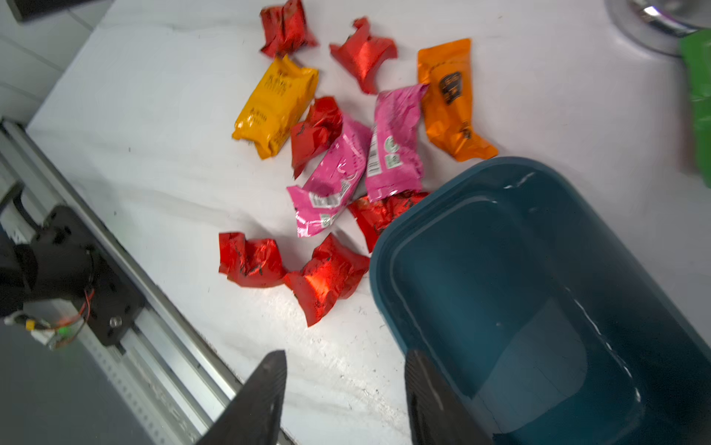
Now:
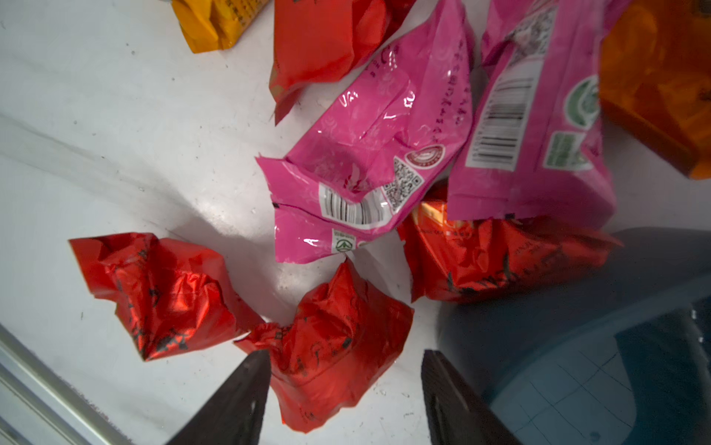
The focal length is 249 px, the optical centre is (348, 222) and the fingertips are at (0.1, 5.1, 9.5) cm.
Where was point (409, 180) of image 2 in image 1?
[345, 186]
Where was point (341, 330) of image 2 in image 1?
[326, 255]
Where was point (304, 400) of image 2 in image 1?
[312, 290]
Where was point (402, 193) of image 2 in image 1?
[343, 191]
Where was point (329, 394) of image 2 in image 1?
[326, 288]
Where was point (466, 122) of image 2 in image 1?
[362, 160]
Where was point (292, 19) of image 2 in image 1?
[296, 140]
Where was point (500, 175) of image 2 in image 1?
[378, 176]
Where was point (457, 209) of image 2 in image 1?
[372, 196]
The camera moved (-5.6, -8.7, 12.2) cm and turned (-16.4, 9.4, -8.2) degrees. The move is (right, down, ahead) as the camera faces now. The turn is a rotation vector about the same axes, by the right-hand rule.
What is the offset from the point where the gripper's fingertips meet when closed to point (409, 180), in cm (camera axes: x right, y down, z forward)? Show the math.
In image 1: (345, 186)
Lens distortion: small
With the camera's turn undone = (345, 186) rotated by (16.4, -9.4, 8.2) degrees = (313, 104)
Disparity in x = 313 - 409 = -96 px
Pixels from centre = 313 - 348 = -35 px
Depth = (focal length * move right - pixels from centre * move ahead) / disparity = (249 * (-5.6) - (-35) * 12.2) / (-96) = (-1394.4 - (-427)) / (-96) = -967.4 / (-96) = 10.1 cm
Right of the camera = (x - centre x) * depth / focal length = (409 - 348) * 10.1 / 249 = 2.5 cm
Down from the camera = (y - centre y) * depth / focal length = (180 - 222) * 10.1 / 249 = -1.7 cm
Offset = (right, down, depth) - fingertips = (2.5, -1.7, 10.1) - (0.1, 5.1, 9.5) = (2.4, -6.8, 0.6) cm
Between the fingers? no
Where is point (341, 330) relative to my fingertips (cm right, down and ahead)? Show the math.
In image 1: (326, 255)
Lens distortion: small
With the camera's turn undone = (326, 255) rotated by (16.4, -9.4, 8.2) degrees = (284, 177)
Disparity in y = 177 - 330 = -153 px
Pixels from centre = 177 - 222 = -45 px
Depth = (focal length * move down - pixels from centre * move ahead) / disparity = (249 * (-8.7) - (-45) * 12.2) / (-153) = (-2166.3 - (-549)) / (-153) = -1617.3 / (-153) = 10.6 cm
Right of the camera ≈ -0.3 cm
Down from the camera ≈ 4.3 cm
Offset = (right, down, depth) - fingertips = (-0.3, 4.3, 10.6) - (0.1, 5.1, 9.5) = (-0.4, -0.8, 1.1) cm
Between the fingers? maybe
